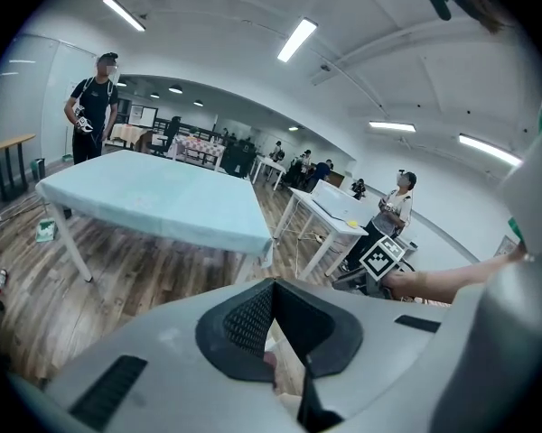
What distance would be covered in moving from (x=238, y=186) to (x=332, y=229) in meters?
0.86

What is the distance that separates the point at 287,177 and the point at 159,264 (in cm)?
458.7

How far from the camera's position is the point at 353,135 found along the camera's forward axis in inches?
145.88

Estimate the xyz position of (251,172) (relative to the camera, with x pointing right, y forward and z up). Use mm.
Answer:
(-690, 4686, 1556)

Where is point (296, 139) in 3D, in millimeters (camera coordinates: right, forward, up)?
(1012, 4891, 3043)

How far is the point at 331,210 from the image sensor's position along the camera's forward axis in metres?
1.27

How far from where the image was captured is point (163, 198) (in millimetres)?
484

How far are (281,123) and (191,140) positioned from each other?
360.4 cm

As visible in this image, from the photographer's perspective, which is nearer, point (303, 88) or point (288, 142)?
point (303, 88)

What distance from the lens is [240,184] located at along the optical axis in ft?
3.36

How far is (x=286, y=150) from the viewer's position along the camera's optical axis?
5.05 meters

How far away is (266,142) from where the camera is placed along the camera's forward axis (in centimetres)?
479.0

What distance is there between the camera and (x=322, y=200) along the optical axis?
1388 mm

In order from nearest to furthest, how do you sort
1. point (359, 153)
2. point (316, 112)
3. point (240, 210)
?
point (240, 210), point (316, 112), point (359, 153)

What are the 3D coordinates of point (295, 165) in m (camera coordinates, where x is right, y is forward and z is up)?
(0.873, 4.582, 1.796)

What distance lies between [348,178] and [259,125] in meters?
3.79

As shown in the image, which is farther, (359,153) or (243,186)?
(359,153)

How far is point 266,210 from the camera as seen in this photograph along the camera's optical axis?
8.718 ft

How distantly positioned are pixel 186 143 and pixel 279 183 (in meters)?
3.31

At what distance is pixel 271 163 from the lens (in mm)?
3801

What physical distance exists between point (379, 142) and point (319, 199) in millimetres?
4344

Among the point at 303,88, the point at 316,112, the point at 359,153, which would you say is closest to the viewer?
the point at 303,88
